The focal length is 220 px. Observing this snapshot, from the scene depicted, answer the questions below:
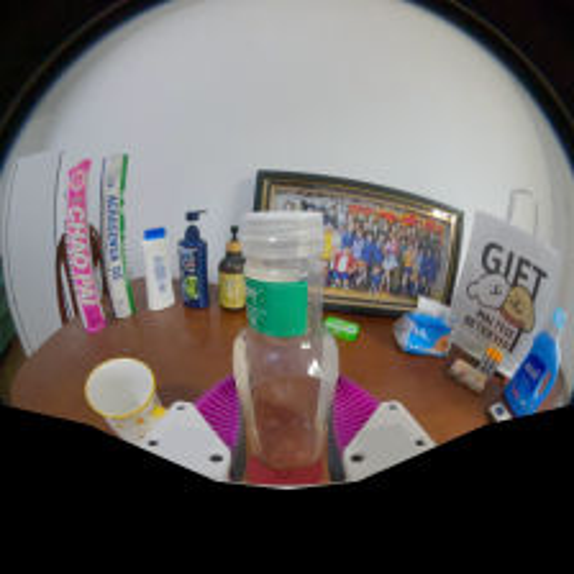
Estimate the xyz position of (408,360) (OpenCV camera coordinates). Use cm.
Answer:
(25.4, 15.7, 40.5)

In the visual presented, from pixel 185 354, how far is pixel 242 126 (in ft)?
1.97

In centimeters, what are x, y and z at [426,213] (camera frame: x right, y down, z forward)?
(38.3, -19.9, 51.0)

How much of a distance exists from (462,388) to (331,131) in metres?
0.70

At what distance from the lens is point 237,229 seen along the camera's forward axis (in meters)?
0.49

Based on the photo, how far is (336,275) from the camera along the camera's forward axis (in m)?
0.56

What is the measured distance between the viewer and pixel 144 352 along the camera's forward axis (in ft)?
1.14

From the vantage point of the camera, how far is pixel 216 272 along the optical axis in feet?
2.19

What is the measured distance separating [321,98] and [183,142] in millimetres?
435

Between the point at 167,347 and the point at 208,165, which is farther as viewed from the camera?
the point at 208,165

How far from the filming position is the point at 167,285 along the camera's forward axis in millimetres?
500

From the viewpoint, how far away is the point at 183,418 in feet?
0.25

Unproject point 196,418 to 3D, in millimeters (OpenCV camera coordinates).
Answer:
(-40, 58, 78)

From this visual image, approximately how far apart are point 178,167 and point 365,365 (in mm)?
726

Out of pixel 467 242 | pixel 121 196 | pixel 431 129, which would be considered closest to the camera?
pixel 121 196

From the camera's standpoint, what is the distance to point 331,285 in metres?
0.57

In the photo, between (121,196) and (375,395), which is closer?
(375,395)

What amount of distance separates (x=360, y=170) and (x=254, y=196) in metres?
0.30

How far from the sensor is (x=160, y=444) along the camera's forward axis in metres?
0.06

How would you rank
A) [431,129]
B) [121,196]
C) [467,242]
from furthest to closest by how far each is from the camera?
[467,242] > [431,129] > [121,196]

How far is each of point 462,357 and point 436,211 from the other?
0.40 meters

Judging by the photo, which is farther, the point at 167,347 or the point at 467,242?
the point at 467,242

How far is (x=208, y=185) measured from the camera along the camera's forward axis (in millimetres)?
575
